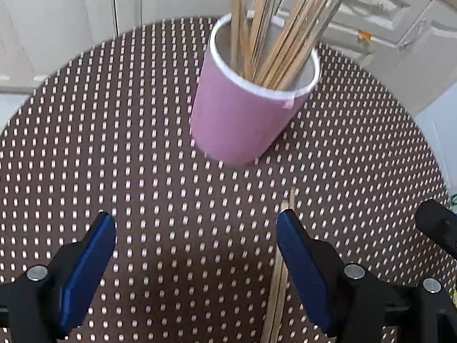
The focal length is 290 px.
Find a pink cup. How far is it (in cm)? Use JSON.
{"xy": [239, 117], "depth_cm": 19.2}
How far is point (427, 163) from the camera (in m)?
0.293
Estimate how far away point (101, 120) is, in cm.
26.3
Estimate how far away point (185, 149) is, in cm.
26.1
